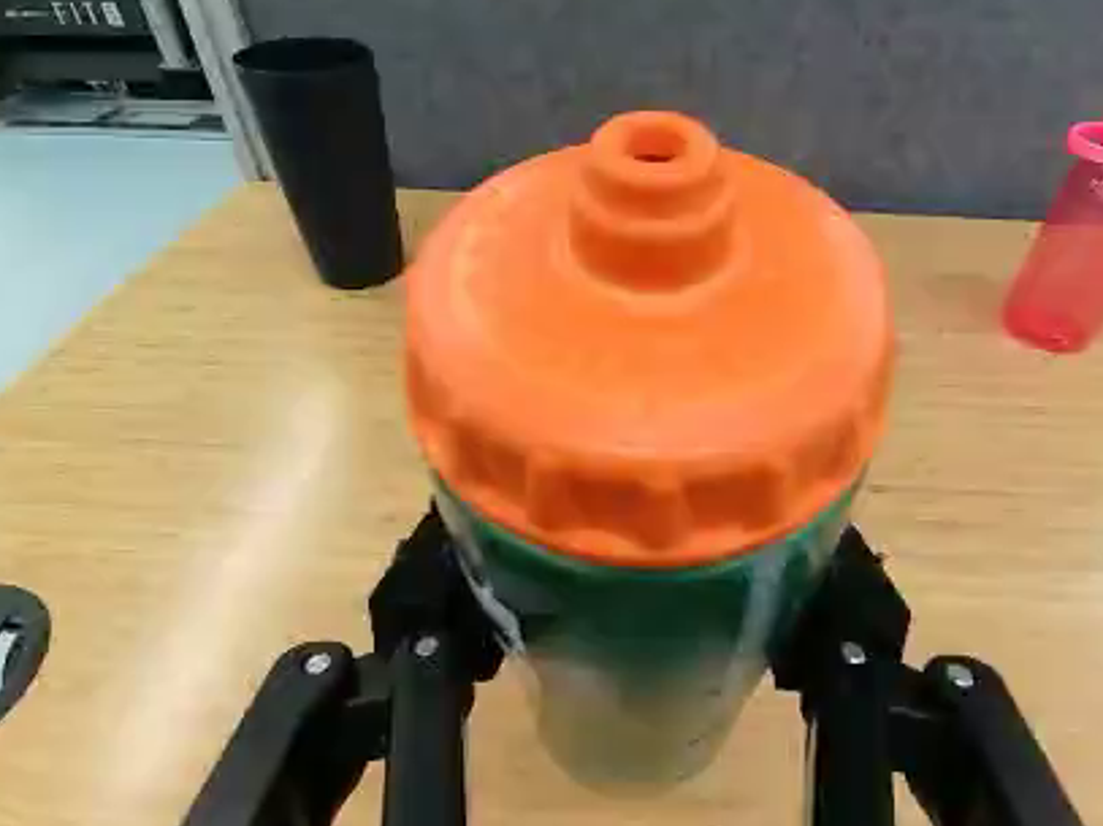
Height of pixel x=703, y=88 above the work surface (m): 0.10
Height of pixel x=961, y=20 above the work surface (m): 0.16
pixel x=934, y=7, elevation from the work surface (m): 0.17
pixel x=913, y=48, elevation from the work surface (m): 0.14
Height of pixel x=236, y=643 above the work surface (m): 0.00
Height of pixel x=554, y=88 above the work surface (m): 0.09
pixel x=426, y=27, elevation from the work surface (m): 0.14
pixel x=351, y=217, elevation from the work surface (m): 0.06
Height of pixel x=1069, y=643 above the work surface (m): 0.00
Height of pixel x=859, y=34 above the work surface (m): 0.15
